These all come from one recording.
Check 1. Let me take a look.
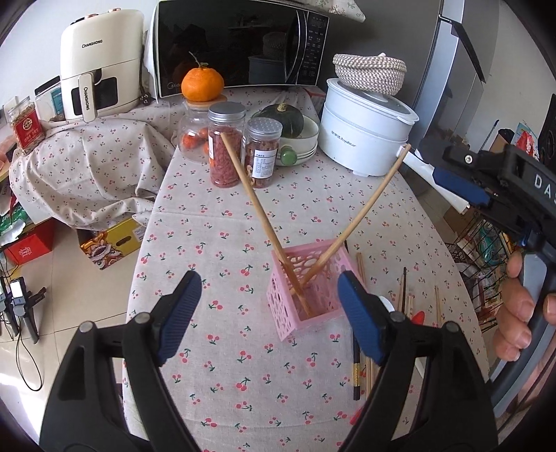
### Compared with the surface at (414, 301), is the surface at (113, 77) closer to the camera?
no

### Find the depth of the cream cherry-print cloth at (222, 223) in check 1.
0.334m

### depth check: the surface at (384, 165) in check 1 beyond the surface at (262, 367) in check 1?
yes

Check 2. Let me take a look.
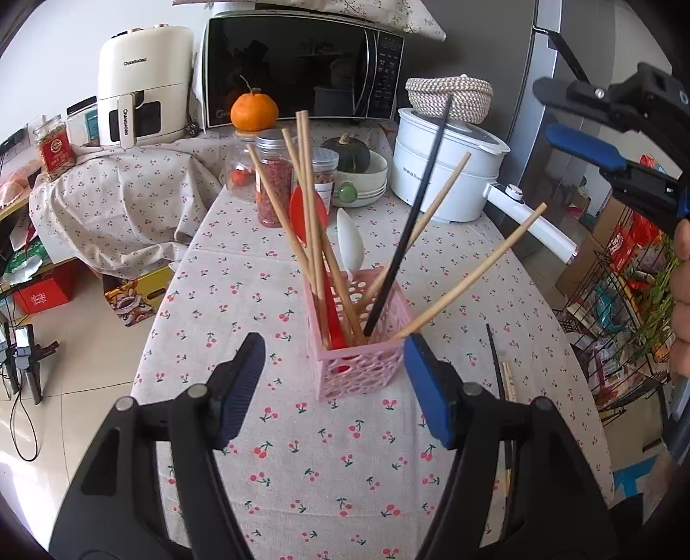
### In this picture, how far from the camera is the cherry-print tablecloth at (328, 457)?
0.189m

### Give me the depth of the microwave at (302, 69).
0.433m

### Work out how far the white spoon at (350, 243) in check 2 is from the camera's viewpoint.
0.198m

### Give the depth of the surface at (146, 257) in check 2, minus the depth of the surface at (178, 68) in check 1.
0.172m

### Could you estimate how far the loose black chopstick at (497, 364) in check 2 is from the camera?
0.265m

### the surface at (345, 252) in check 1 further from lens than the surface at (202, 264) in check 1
no

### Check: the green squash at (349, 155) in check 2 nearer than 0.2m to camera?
no

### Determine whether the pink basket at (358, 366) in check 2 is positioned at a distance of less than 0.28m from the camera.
yes

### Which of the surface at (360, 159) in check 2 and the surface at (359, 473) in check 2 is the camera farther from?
the surface at (360, 159) in check 2

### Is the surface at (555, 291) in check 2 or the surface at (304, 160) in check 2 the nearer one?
the surface at (304, 160) in check 2

